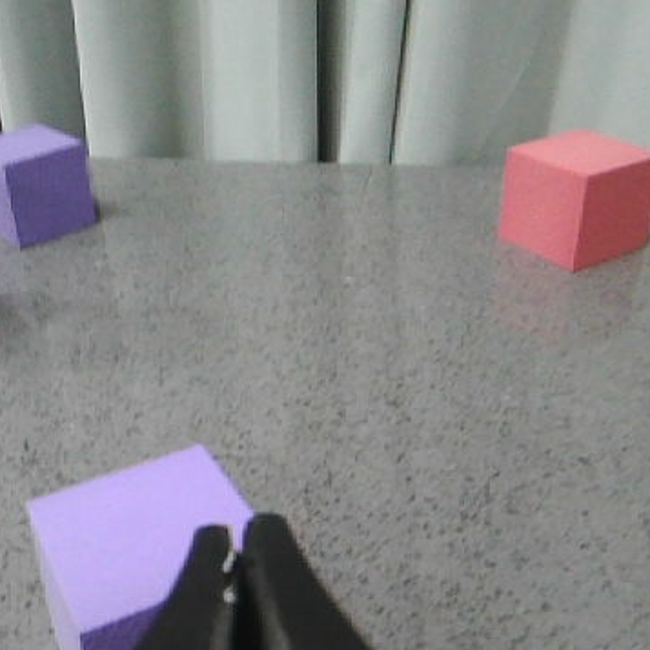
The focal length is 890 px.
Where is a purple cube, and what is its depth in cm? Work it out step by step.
Pixel: (30, 172)
Edges: (19, 130), (46, 240)
Span in pixels = sqrt((46 - 19)^2 + (240 - 130)^2) = 113 px
Real span ≈ 7.7 cm
Distance = focal length * real span / span in pixels = 890 * 7.7 / 113 = 60.6 cm
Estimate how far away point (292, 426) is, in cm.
40.9
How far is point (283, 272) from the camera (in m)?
0.55
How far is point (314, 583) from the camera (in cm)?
9.4
